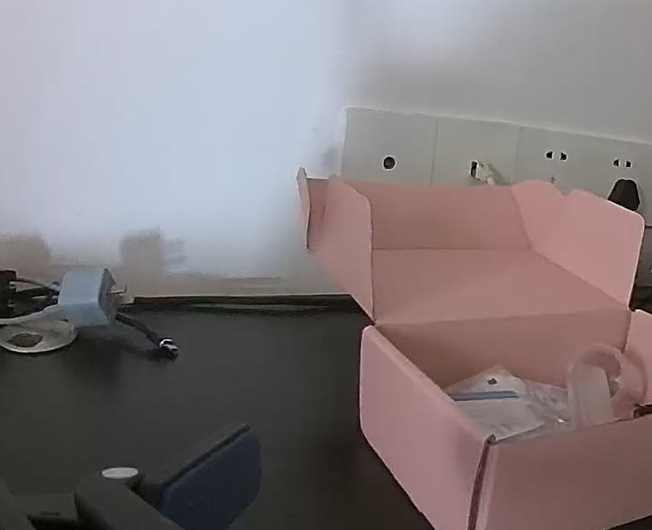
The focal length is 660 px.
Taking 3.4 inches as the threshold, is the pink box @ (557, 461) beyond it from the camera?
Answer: Yes.
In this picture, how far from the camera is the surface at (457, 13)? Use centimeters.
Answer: 55.2 centimeters.
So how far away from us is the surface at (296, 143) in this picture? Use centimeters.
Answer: 54.6 centimeters.
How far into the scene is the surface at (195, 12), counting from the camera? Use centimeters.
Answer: 49.9 centimeters.
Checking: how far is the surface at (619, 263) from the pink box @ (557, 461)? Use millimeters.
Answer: 202 millimeters.
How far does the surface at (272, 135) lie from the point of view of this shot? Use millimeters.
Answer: 540 millimeters.
